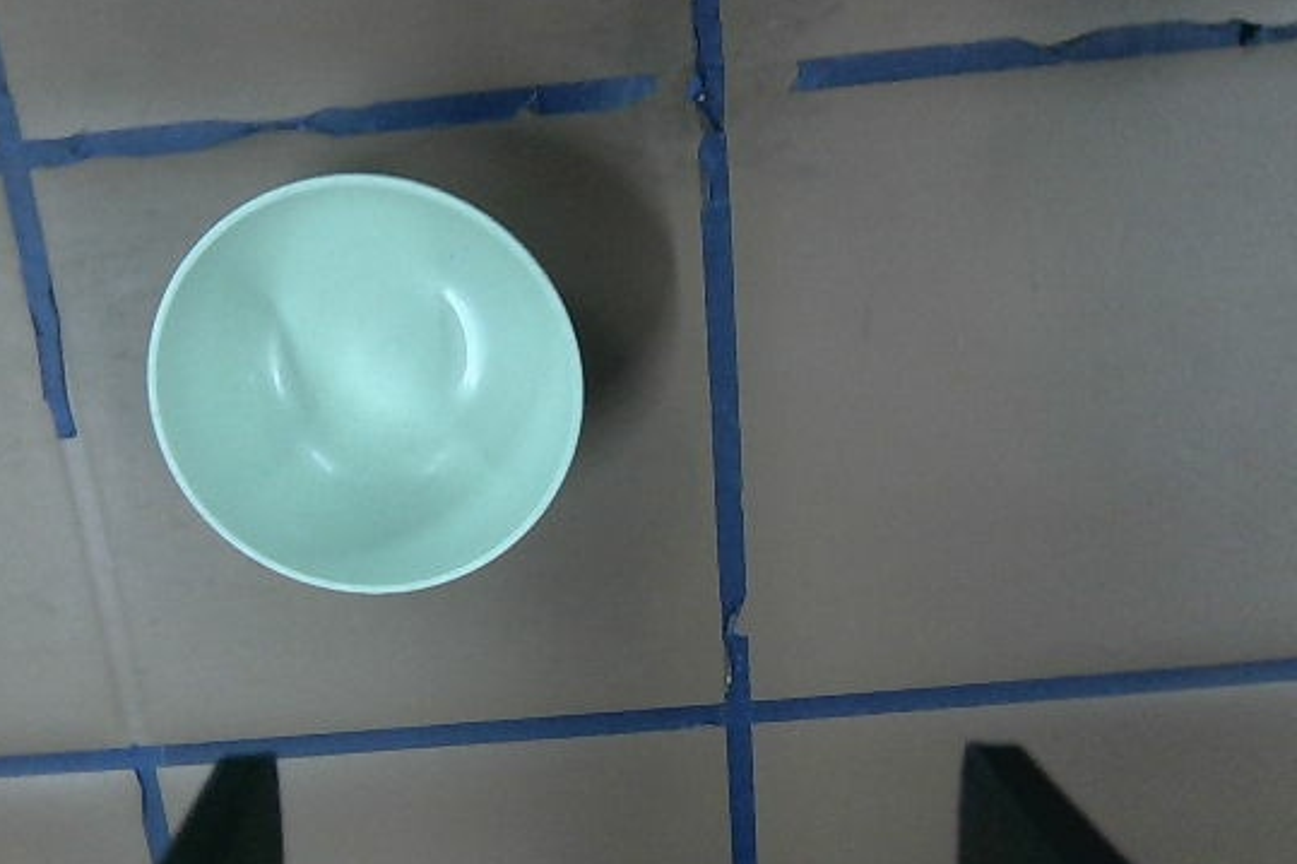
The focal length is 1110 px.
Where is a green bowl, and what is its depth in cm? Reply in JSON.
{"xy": [364, 357], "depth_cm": 39.3}
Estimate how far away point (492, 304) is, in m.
0.375
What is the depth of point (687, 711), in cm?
43.5
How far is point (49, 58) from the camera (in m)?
0.369
